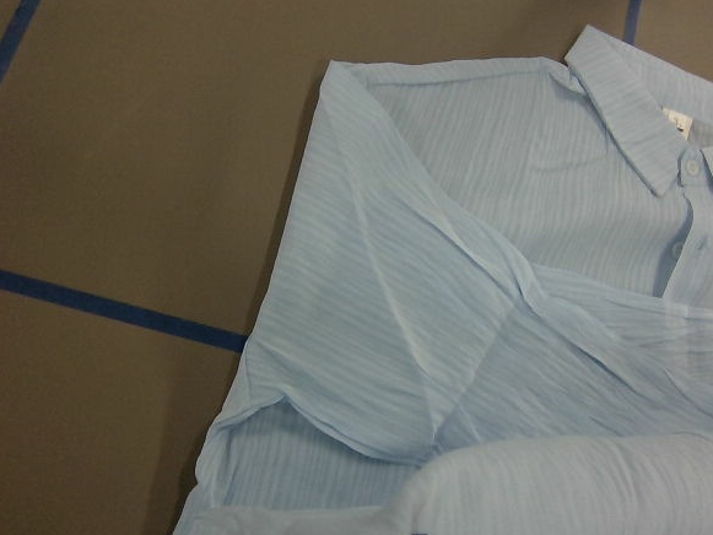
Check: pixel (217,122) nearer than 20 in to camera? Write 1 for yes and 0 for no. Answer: 1
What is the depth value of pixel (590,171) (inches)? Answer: I'd say 15.7 in.
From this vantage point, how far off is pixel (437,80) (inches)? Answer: It's 15.3 in away.
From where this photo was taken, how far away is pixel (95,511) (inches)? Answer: I'd estimate 11.3 in.
